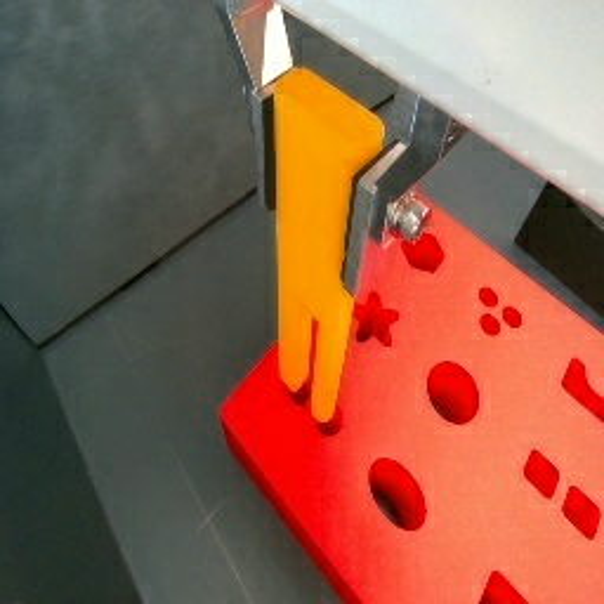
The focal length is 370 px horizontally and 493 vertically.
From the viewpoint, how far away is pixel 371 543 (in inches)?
8.25

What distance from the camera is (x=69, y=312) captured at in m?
0.318

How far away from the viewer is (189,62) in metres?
0.350

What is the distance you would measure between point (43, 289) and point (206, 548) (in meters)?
0.209

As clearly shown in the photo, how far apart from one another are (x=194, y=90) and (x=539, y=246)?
1.175 feet

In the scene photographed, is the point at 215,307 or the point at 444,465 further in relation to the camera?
the point at 215,307

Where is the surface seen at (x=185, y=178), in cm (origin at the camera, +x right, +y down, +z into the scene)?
(-10.7, -9.2, 35.9)

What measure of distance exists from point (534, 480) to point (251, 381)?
195mm

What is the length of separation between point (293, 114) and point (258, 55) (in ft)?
0.057

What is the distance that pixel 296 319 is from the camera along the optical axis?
0.618ft

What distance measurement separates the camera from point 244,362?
313 millimetres

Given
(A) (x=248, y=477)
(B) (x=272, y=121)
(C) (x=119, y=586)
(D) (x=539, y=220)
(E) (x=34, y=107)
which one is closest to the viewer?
(B) (x=272, y=121)

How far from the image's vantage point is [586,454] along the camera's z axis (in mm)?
235

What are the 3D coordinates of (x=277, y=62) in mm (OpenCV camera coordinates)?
(-6, -60, 122)

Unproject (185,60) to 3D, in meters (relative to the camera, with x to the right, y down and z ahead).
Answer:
(-0.104, -0.174, 0.348)

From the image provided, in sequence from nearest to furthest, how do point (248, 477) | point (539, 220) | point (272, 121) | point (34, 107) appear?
point (272, 121) < point (248, 477) < point (34, 107) < point (539, 220)

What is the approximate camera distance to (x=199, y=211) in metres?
0.368

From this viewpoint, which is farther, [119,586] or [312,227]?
[119,586]

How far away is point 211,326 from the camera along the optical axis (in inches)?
12.90

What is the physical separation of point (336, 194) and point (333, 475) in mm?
149

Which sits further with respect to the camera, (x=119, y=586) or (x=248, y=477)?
(x=248, y=477)

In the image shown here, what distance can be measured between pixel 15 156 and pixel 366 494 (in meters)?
0.324

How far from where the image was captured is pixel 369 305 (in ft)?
0.946
